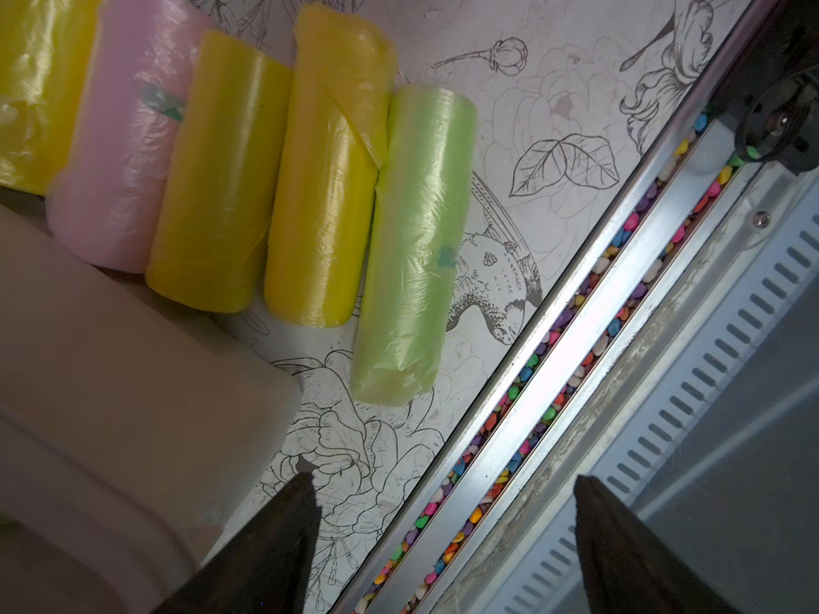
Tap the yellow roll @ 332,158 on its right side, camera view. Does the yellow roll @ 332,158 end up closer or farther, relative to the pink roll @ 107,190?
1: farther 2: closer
2
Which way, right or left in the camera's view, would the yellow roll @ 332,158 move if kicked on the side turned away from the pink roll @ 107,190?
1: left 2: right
1
